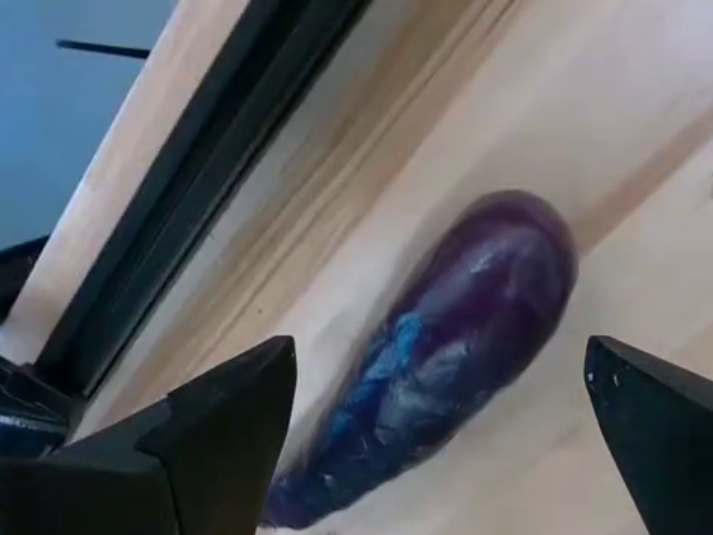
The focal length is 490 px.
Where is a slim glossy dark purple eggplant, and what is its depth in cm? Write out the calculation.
Pixel: (435, 371)
Opposite edges: (370, 338), (471, 414)
Size in the image = sqrt((471 - 370)^2 + (414 - 338)^2) = 126 px
Actual size ≈ 3.5 cm
Distance from the camera = focal length * actual size / size in the image = 490 * 3.5 / 126 = 13.6 cm
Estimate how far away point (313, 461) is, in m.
0.16
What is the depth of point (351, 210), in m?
0.16
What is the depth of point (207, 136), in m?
0.13
